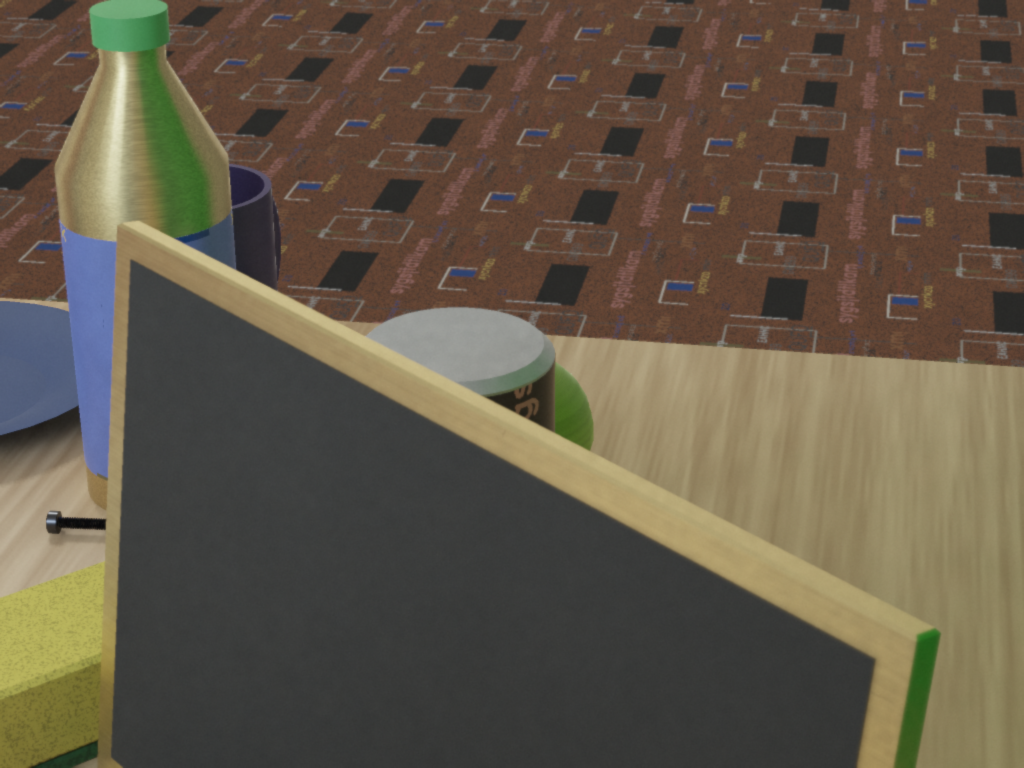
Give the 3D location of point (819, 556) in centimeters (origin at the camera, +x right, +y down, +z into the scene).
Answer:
(12.3, 6.9, 85.8)

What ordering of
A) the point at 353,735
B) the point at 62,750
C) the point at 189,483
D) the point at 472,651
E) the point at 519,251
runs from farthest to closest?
the point at 519,251
the point at 62,750
the point at 189,483
the point at 353,735
the point at 472,651

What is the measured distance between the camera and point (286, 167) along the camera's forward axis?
12.893 ft

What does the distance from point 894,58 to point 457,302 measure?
5.147 ft

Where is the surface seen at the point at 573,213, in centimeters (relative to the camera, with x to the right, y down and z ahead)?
(10.7, -29.6, 370.5)

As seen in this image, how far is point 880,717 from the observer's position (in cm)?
44.4

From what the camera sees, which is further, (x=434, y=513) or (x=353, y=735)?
(x=353, y=735)

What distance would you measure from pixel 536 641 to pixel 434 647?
42 millimetres

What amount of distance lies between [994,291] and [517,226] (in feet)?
2.658

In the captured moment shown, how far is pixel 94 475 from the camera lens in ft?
2.937

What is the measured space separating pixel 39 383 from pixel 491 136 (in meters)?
3.120

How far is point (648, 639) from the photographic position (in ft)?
1.619

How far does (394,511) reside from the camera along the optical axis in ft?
1.841

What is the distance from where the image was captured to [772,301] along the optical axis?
131.92 inches

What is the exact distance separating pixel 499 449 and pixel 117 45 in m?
0.363

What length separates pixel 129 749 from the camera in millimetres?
692

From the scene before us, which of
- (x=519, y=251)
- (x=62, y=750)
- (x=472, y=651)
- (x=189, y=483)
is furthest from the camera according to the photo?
(x=519, y=251)

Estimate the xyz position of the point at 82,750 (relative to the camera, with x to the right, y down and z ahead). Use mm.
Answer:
(-147, 125, 732)

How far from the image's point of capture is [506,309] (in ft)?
10.926

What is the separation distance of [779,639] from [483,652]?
104mm

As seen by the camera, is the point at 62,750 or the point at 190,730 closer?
the point at 190,730

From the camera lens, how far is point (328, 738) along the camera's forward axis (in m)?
0.602
